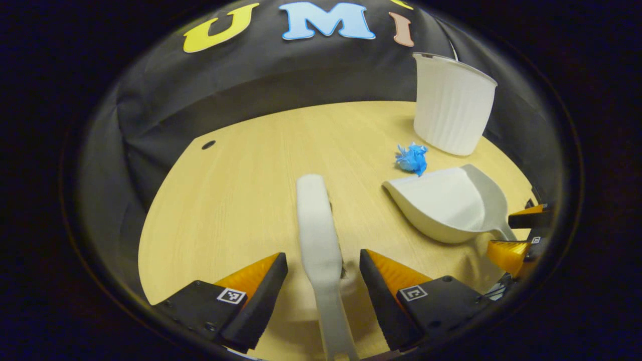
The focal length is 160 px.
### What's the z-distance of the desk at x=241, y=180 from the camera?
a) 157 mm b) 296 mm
b)

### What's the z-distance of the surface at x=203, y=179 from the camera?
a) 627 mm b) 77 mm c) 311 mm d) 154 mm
c)

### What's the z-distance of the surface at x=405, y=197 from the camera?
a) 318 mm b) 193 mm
b)

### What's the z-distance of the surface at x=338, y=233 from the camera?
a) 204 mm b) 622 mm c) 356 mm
a)

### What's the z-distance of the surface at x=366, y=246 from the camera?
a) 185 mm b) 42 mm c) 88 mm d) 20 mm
a)

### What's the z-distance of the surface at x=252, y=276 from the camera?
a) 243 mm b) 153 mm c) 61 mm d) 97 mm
d)

